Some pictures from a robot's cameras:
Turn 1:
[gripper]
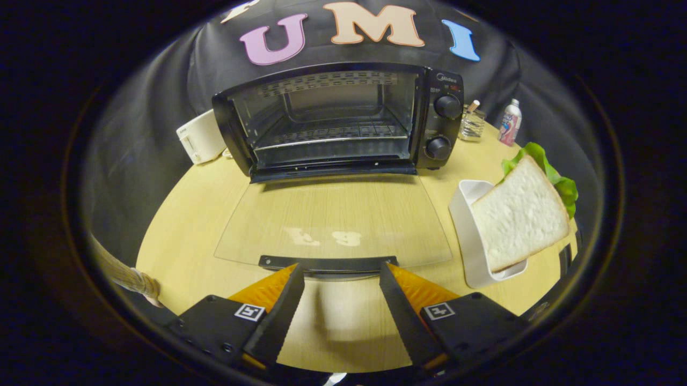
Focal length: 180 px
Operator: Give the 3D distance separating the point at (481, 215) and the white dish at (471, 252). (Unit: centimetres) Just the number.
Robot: 6.4
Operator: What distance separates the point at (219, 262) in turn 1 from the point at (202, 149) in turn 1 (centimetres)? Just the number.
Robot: 38.9
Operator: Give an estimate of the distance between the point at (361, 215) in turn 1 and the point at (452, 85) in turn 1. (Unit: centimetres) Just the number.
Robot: 24.0
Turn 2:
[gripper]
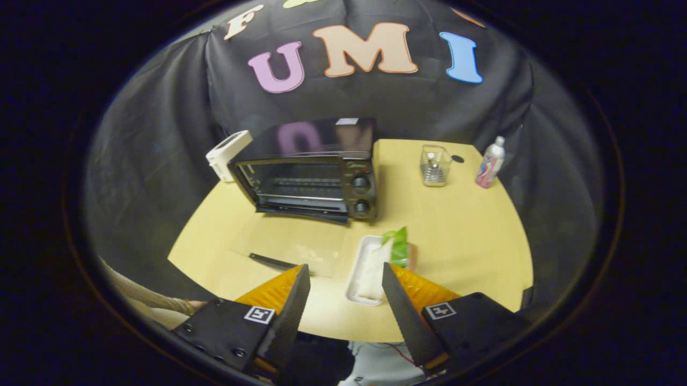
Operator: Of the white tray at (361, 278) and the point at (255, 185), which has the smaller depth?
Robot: white tray at (361, 278)
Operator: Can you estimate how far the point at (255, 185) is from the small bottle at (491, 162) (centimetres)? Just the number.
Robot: 67.5
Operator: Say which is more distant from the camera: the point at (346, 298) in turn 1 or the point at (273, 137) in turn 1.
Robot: point at (273, 137) in turn 1
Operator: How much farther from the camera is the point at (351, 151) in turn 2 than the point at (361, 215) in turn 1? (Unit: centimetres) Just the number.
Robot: 6.1
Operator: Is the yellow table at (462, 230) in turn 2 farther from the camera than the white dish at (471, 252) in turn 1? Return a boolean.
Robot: true
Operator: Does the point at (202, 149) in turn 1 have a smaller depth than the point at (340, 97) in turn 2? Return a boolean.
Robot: true
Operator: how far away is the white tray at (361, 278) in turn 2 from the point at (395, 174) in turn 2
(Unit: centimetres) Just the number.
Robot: 36.6
